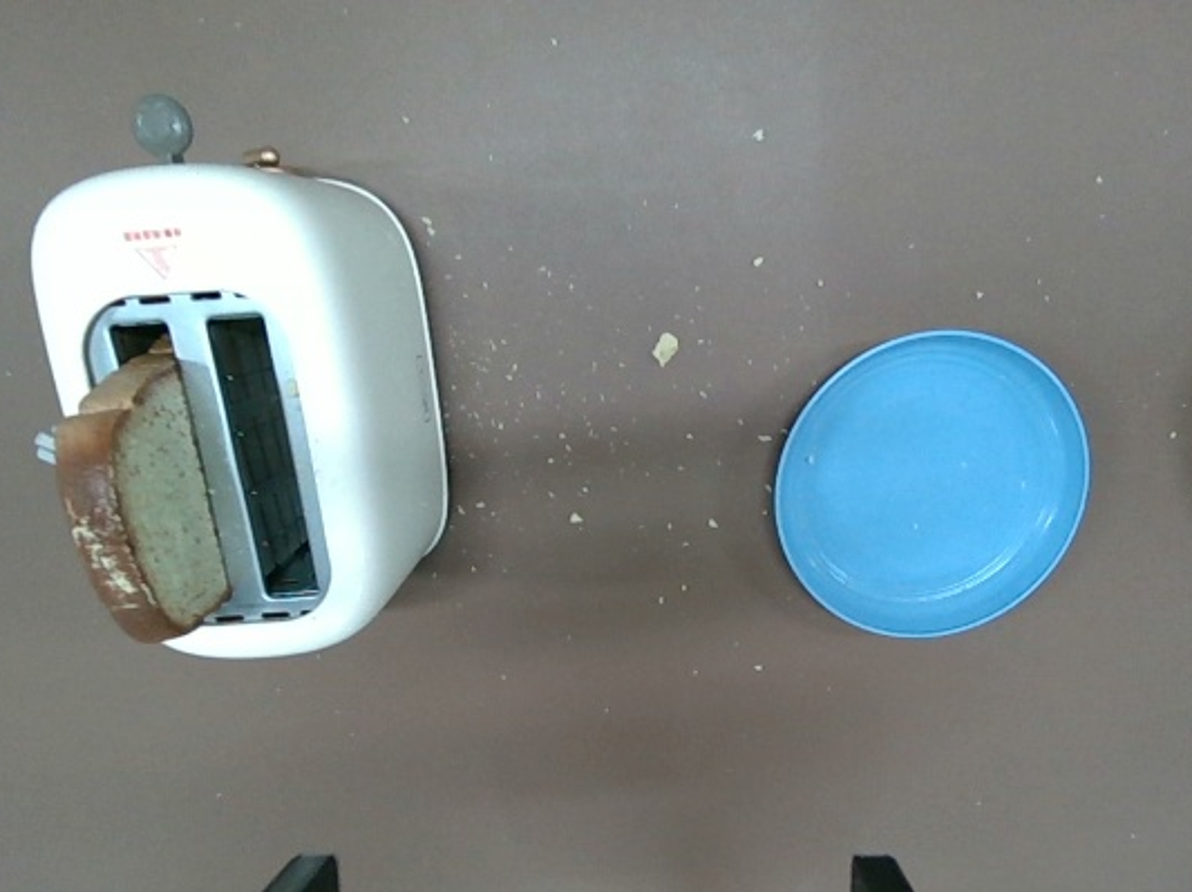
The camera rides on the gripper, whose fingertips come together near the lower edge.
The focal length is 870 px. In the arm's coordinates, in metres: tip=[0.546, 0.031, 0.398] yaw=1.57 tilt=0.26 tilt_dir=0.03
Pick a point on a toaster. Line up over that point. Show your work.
Toaster: at (276, 273)
Where the gripper would land: (630, 426)
Offset right in the picture ≈ -0.143 m
Offset up in the picture ≈ 0.103 m
Picture right, in the arm's axes = (cos(yaw), sin(yaw)) = (cos(1.57), sin(1.57)) = (0.001, 1.000)
Picture up, in the arm's axes = (-sin(yaw), cos(yaw)) = (-1.000, 0.001)
Move = offset right · picture right + offset up · picture up = -0.143 · (0.001, 1.000) + 0.103 · (-1.000, 0.001) = (-0.103, -0.143) m
New position = tip + move = (0.546, 0.031) + (-0.103, -0.143) = (0.443, -0.112) m
Distance to move = √((-0.103)² + (-0.143)²) = 0.176 m
Lined up to begin with (within 0.02 m)? 0.176 ≥ 0.02, so no
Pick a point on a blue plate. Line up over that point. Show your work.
Blue plate: at (931, 481)
Where the gripper would land: (630, 426)
Offset right in the picture ≈ 0.193 m
Offset up in the picture ≈ -0.040 m
Picture right, in the arm's axes = (cos(yaw), sin(yaw)) = (cos(1.57), sin(1.57)) = (0.001, 1.000)
Picture up, in the arm's axes = (-sin(yaw), cos(yaw)) = (-1.000, 0.001)
Move = offset right · picture right + offset up · picture up = 0.193 · (0.001, 1.000) + (-0.040) · (-1.000, 0.001) = (0.040, 0.193) m
New position = tip + move = (0.546, 0.031) + (0.040, 0.193) = (0.586, 0.224) m
Distance to move = √(0.040² + 0.193²) = 0.197 m
Lined up to begin with (within 0.02 m)? 0.197 ≥ 0.02, so no
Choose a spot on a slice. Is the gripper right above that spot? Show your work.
Slice: at (126, 452)
Where the gripper would land: (630, 426)
Offset right in the picture ≈ -0.187 m
Offset up in the picture ≈ 0.042 m, ignoring height (the point only appears below the landing spot because of the viewpoint)
Picture right, in the arm's axes = (cos(yaw), sin(yaw)) = (cos(1.57), sin(1.57)) = (0.001, 1.000)
Picture up, in the arm's axes = (-sin(yaw), cos(yaw)) = (-1.000, 0.001)
Move = offset right · picture right + offset up · picture up = -0.187 · (0.001, 1.000) + 0.042 · (-1.000, 0.001) = (-0.042, -0.187) m
New position = tip + move = (0.546, 0.031) + (-0.042, -0.187) = (0.504, -0.156) m
Distance to move = √((-0.042)² + (-0.187)²) = 0.192 m
Lined up (within 0.02 m)? 0.192 ≥ 0.02, so no
